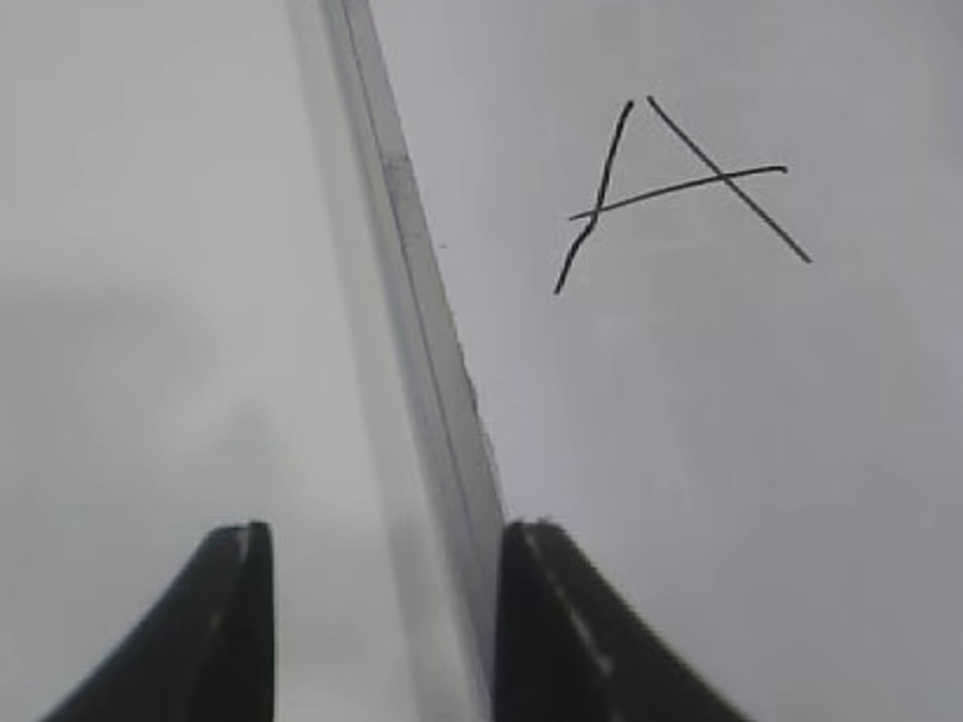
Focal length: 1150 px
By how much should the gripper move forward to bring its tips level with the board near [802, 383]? Looks like 23.5cm.
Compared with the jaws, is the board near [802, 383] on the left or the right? I'm going with right.
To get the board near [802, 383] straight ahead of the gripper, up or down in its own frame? The gripper should go down.
